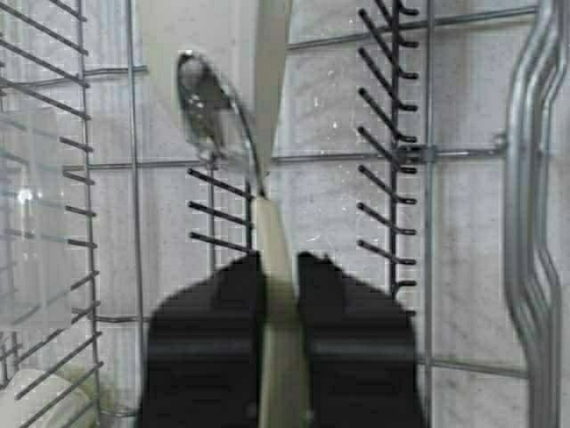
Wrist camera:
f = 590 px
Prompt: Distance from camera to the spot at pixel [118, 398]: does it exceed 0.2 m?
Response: Yes.

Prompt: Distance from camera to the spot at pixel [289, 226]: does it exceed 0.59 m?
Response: No.

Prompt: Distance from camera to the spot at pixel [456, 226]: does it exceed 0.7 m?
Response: No.

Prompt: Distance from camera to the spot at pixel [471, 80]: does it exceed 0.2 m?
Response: Yes.

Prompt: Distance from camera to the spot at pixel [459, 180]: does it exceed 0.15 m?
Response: Yes.

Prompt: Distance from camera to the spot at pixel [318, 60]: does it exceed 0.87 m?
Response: No.

